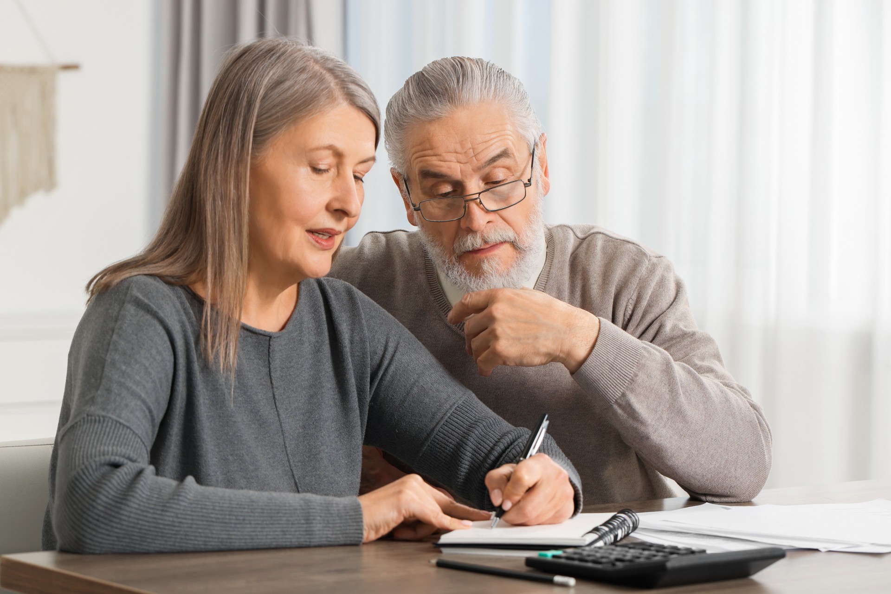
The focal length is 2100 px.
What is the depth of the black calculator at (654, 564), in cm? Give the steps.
Edges: (525, 559), (783, 557)
Real size parallel to the image plane ≈ 19.5 cm
Size in pixels = √((783 - 525)² + (559 - 557)²) = 258 px
Distance from the camera = focal length · real size / size in pixels = 2100 · 19.5 / 258 = 158.7 cm
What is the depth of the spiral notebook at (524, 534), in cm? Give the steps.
Edges: (441, 535), (600, 524)
Real size parallel to the image plane ≈ 12.7 cm
Size in pixels = √((600 - 441)² + (535 - 524)²) = 159 px
Distance from the camera = focal length · real size / size in pixels = 2100 · 12.7 / 159 = 167.7 cm
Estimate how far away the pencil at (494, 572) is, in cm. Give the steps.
Edges: (432, 562), (575, 583)
Real size parallel to the image plane ≈ 11.0 cm
Size in pixels = √((575 - 432)² + (583 - 562)²) = 145 px
Distance from the camera = focal length · real size / size in pixels = 2100 · 11.0 / 145 = 159.3 cm
